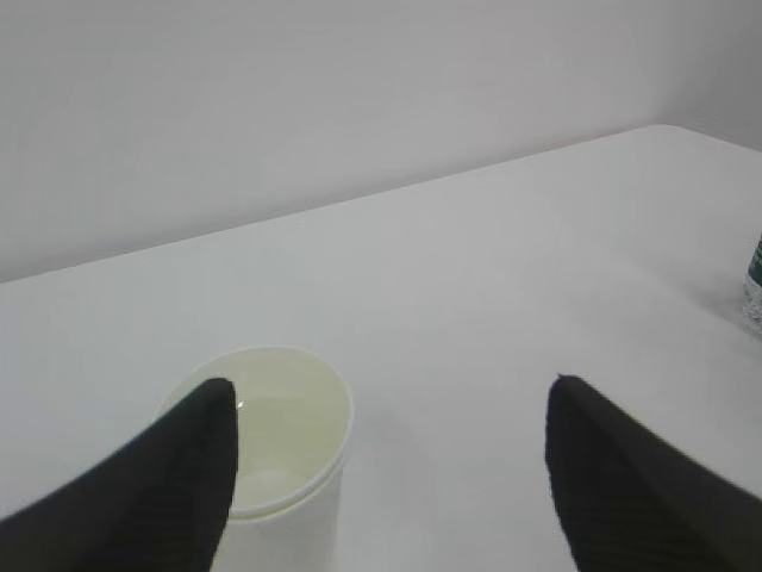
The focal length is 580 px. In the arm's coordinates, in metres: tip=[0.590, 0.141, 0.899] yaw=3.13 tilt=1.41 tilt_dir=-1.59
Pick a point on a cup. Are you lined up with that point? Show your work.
Cup: pixel (280, 435)
Where the gripper would land if it went straight down: below the image
Error right in the image: about -0.041 m
Error up in the image: about 0.093 m
Image right, in the arm's axes = (cos(yaw), sin(yaw)) = (cos(3.13), sin(3.13)) = (-1.000, 0.012)
Image up, in the arm's axes = (-sin(yaw), cos(yaw)) = (-0.012, -1.000)
Move = error right * image right + error up * image up = -0.041 * (-1.000, 0.012) + 0.093 * (-0.012, -1.000) = (0.040, -0.093) m
Target = tip + move = (0.590, 0.141) + (0.040, -0.093) = (0.630, 0.048) m
Distance to move = sqrt(0.040^2 + (-0.093)^2) = 0.101 m
Lined up (within 0.02 m)? 0.101 >= 0.02, so no
